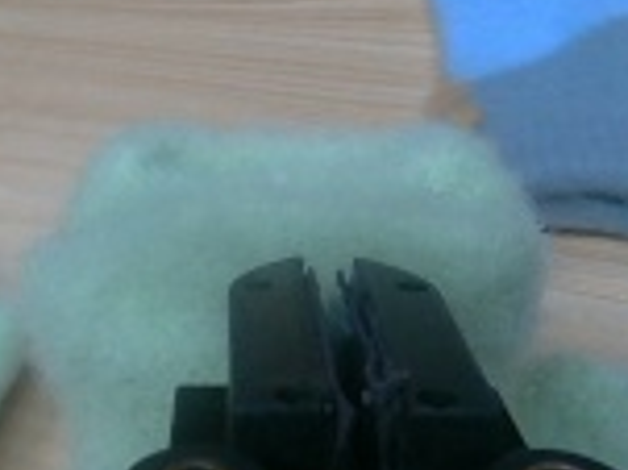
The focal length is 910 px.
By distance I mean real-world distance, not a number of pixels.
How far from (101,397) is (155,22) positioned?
185 mm

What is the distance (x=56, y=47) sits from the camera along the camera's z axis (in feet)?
0.851

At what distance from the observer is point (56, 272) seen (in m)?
0.102

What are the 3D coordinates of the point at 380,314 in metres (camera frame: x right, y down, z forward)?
(0.006, 0.008, 0.086)

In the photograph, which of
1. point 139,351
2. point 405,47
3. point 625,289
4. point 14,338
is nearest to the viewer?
point 139,351

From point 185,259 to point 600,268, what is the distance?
13.4cm

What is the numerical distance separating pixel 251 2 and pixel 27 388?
0.130 metres

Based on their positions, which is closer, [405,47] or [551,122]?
[551,122]

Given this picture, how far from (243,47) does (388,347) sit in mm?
187

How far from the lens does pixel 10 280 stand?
21.4 centimetres

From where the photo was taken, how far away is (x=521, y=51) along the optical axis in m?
0.235

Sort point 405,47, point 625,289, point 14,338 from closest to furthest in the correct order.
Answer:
point 14,338 → point 625,289 → point 405,47

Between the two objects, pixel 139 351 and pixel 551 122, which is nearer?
pixel 139 351

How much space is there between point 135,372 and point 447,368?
0.036 metres

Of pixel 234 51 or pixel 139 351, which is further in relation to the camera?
pixel 234 51

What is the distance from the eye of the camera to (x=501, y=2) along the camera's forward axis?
24.7 cm

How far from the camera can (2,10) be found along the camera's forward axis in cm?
27.0

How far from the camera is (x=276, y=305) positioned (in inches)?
3.43

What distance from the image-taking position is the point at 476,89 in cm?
22.8

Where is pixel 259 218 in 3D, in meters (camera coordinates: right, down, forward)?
(-0.006, -0.002, 0.101)

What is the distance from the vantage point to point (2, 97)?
0.817 ft

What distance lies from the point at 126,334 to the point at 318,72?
0.530 ft

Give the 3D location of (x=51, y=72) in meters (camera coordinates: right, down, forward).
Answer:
(-0.074, -0.046, 0.254)
